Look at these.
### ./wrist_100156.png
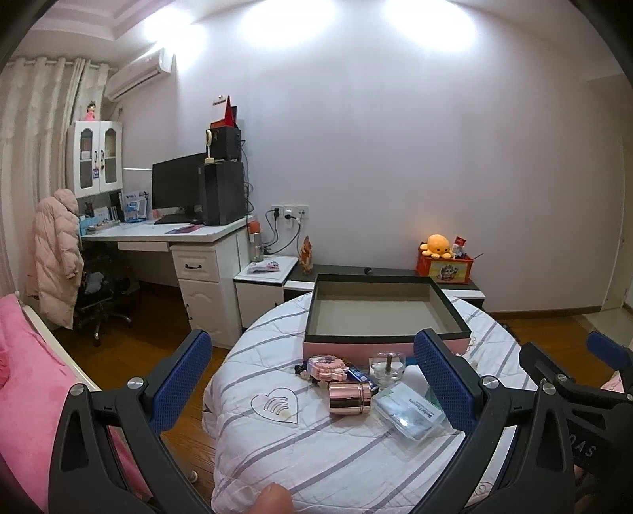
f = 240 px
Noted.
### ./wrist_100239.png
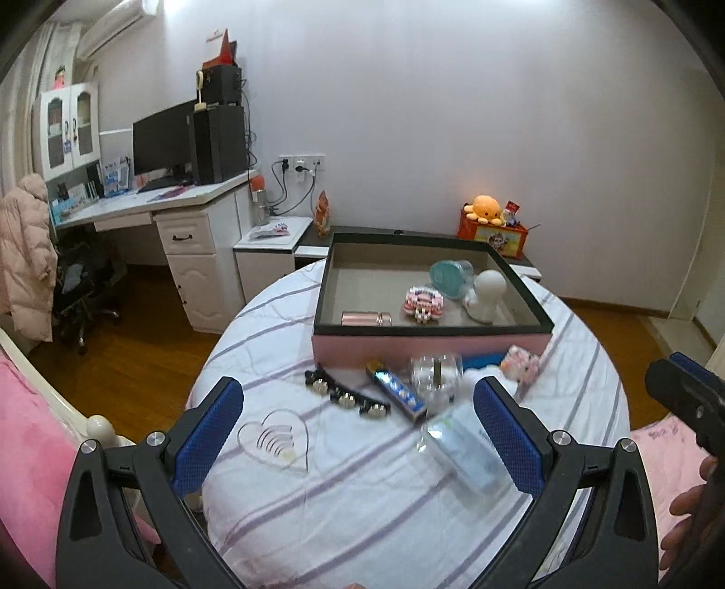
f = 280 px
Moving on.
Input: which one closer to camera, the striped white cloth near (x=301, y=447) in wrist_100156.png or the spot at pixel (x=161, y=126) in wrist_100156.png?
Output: the striped white cloth near (x=301, y=447) in wrist_100156.png
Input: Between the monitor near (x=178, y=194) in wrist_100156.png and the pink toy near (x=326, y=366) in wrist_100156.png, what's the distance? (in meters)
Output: 1.63 m
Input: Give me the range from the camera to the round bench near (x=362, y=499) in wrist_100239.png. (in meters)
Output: 0.18 m
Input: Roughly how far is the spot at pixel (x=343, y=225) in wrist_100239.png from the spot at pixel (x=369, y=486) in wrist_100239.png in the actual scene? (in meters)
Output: 1.42 m
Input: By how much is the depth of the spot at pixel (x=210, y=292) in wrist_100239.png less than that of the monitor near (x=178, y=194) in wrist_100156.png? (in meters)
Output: 0.31 m
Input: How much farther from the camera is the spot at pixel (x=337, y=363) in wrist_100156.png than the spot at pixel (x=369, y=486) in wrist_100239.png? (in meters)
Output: 0.14 m
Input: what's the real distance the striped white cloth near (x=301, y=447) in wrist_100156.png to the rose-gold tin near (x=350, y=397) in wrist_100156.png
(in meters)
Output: 0.09 m
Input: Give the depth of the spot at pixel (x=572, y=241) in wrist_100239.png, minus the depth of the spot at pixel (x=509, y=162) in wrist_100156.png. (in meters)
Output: 0.20 m
